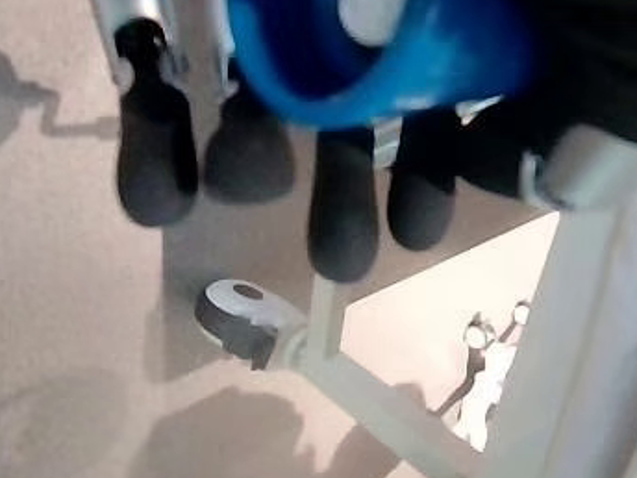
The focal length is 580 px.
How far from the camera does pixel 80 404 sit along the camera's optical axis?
2.010 ft

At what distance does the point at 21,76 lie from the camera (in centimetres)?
48.7

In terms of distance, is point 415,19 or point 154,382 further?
point 154,382

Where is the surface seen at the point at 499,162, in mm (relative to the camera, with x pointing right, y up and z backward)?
(34, 14, -109)

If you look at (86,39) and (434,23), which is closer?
(434,23)

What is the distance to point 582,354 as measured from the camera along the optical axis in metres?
0.282

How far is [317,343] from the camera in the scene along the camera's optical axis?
0.598 m

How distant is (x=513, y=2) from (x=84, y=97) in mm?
513

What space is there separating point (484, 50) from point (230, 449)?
78.9 centimetres

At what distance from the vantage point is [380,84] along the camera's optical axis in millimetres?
75

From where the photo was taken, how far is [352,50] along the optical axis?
3.16 inches

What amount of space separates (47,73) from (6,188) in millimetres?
103

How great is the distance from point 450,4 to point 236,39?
27 millimetres

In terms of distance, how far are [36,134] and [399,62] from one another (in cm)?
50.3

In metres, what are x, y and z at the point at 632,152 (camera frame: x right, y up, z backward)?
(0.046, 0.012, -0.086)

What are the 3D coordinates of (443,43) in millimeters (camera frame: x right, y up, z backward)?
(15, 24, -73)

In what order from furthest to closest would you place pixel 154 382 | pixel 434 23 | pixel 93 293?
pixel 154 382 > pixel 93 293 > pixel 434 23

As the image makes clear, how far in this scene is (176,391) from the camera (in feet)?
2.272

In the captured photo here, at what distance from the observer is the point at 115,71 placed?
0.111m

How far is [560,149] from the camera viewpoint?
93mm

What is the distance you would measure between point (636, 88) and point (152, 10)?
0.081m

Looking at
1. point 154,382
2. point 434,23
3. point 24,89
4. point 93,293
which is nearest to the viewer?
point 434,23

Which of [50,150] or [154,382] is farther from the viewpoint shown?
[154,382]
